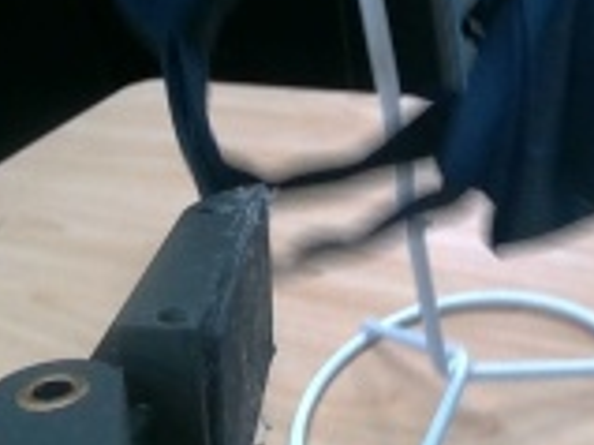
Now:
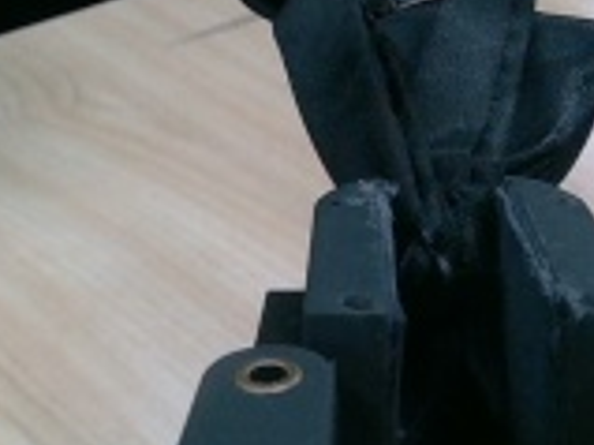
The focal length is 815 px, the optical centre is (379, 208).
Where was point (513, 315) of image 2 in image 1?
on the gripper
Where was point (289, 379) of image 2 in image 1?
on the gripper
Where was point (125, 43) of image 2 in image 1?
out of view
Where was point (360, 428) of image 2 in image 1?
on the gripper
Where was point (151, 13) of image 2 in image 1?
out of view
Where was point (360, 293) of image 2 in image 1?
on the gripper
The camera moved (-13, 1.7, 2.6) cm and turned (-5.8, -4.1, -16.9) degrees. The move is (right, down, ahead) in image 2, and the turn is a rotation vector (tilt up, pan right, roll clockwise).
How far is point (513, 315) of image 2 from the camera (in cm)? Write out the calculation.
In image 1: it moves with the camera, so can't triangulate
Estimated depth ≈ 8.9 cm
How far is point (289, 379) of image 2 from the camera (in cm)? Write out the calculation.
In image 1: it moves with the camera, so can't triangulate
Estimated depth ≈ 7.0 cm
